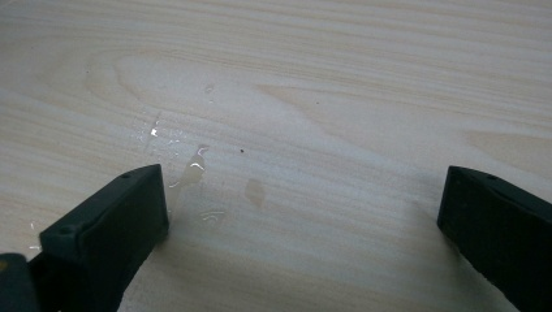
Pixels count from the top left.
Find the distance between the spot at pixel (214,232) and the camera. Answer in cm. ~9.6 cm.
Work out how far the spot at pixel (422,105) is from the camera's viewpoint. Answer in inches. ~4.7 in.
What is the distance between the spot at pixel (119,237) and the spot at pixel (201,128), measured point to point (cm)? ~6.0 cm.
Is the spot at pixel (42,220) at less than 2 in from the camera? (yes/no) No.
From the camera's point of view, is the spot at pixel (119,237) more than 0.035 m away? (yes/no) Yes.
